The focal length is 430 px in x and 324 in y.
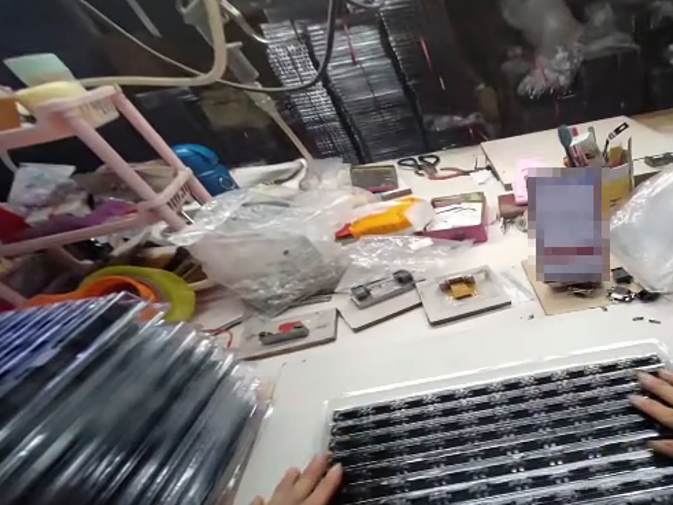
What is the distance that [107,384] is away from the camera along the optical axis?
0.364 m

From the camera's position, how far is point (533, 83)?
222.2 centimetres

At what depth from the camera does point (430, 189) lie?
0.950 m

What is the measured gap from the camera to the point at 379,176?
1060 mm

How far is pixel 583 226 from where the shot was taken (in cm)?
44.1

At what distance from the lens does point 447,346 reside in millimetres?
458

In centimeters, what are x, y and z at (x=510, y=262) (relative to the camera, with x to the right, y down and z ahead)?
(23.4, 1.2, 56.7)

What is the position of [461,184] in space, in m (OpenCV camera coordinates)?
(0.265, -0.199, 0.940)

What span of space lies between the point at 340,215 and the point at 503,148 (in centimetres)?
50.7

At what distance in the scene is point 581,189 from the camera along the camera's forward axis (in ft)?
1.459

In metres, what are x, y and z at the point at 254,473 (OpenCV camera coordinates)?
(-0.074, 0.260, 0.390)

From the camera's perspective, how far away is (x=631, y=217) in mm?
505

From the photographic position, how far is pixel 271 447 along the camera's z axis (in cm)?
41.2
